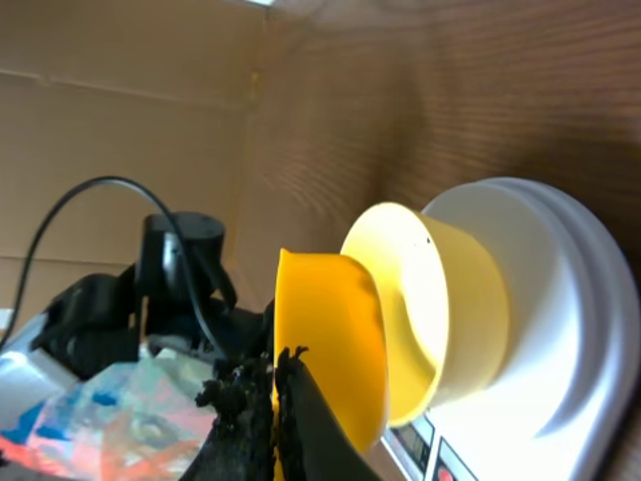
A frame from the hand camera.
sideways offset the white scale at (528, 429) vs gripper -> 4.9 inches right.
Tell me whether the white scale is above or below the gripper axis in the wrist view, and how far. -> 3.6 inches down.
